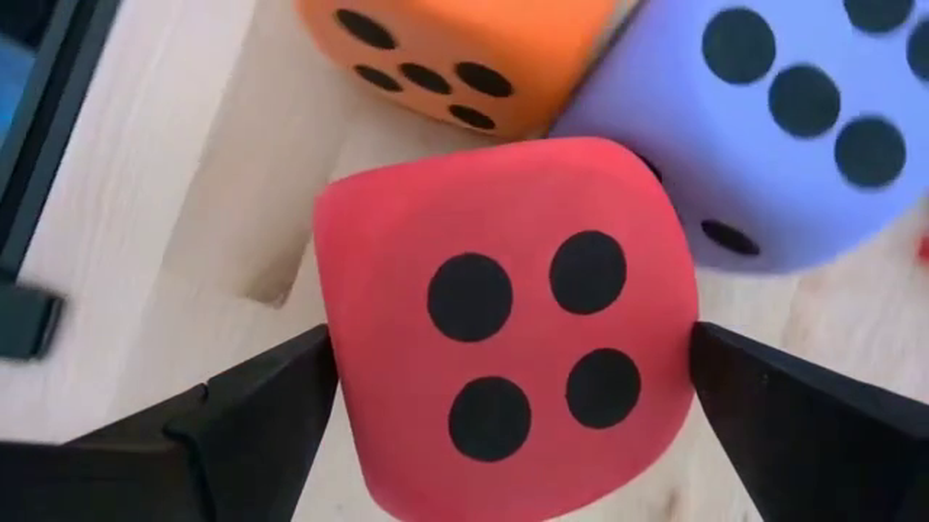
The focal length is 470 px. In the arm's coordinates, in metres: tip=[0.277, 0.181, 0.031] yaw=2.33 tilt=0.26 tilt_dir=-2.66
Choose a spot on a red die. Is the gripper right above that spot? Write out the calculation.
Red die: pixel (508, 326)
Going straight down, the gripper lands at: (512, 343)
Offset right in the image: about -0.003 m
Offset up in the image: about 0.007 m
Image right, in the arm's axes = (cos(yaw), sin(yaw)) = (cos(2.33), sin(2.33)) = (-0.688, 0.725)
Image up, in the arm's axes = (-sin(yaw), cos(yaw)) = (-0.725, -0.688)
Move = offset right * image right + offset up * image up = -0.003 * (-0.688, 0.725) + 0.007 * (-0.725, -0.688) = (-0.003, -0.007) m
Goal = tip + move = (0.277, 0.181) + (-0.003, -0.007) = (0.274, 0.174) m
Length of the move = sqrt((-0.003)^2 + (-0.007)^2) = 0.008 m
Lined up (within 0.02 m)? 0.008 < 0.02, so yes
